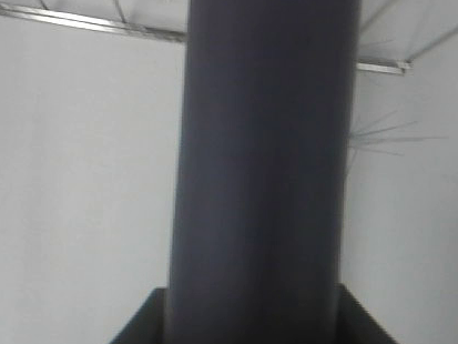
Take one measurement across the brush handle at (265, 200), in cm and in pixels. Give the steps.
Actual size ≈ 3.0 cm
Edge pixels: (176, 193), (342, 206)
Apparent size = sqrt((342 - 176)^2 + (206 - 193)^2) = 167 px
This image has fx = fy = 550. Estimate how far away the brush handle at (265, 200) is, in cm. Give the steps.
Distance from the camera = focal length * actual size / apparent size = 550 * 3.0 / 167 = 9.9 cm
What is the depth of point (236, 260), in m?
0.090
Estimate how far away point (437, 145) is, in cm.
30.4
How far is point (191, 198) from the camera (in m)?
0.095
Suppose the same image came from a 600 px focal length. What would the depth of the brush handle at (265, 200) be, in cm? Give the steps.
Distance from the camera = focal length * actual size / apparent size = 600 * 3.0 / 167 = 10.8 cm
